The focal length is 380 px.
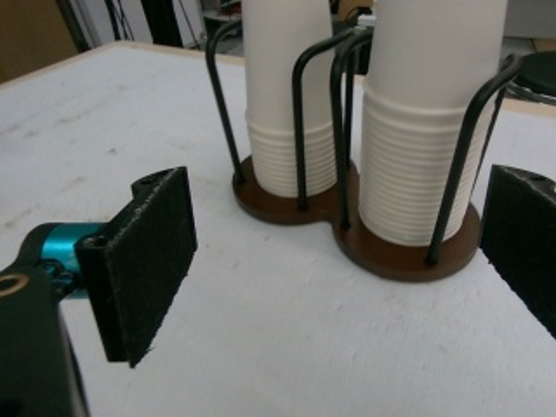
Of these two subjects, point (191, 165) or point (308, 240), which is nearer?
point (308, 240)

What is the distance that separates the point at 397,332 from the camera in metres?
0.21

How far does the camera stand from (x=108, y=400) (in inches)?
8.18

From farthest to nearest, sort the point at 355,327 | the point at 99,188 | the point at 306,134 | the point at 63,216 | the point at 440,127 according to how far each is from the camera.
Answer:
1. the point at 99,188
2. the point at 63,216
3. the point at 306,134
4. the point at 355,327
5. the point at 440,127

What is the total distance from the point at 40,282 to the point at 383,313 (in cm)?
19.6

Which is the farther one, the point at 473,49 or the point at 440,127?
the point at 440,127

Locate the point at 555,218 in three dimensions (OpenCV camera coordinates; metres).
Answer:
(0.060, 0.002, 0.076)

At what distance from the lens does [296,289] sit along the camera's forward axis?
0.25m

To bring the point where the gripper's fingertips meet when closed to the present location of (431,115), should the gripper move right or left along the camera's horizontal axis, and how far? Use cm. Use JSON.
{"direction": "right", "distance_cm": 6.1}

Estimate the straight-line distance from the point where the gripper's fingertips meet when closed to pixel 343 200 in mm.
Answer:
148

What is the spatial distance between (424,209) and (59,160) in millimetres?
367

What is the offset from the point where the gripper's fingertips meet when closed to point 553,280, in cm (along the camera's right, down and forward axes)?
(4.2, 0.9, -3.4)

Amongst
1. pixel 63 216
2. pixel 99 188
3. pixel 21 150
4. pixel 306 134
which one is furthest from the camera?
pixel 21 150

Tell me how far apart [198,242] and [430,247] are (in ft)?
0.54

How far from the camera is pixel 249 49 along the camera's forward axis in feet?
0.81

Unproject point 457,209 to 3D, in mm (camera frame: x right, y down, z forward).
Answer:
(116, 1, 234)

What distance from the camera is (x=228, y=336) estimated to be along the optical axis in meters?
0.23

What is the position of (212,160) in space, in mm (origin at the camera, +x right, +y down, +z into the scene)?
(-63, -47, 376)

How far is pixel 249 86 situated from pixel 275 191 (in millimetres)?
83

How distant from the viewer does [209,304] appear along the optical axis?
0.25m

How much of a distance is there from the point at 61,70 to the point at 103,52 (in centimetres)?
8.7

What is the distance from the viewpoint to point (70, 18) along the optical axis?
1.84 metres

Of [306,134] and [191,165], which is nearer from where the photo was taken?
[306,134]

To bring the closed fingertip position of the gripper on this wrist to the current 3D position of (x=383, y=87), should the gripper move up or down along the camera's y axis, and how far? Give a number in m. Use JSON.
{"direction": "up", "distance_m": 0.071}

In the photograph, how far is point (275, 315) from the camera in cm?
23.4

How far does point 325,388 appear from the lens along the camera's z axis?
0.20 metres

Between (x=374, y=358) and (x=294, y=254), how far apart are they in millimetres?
92
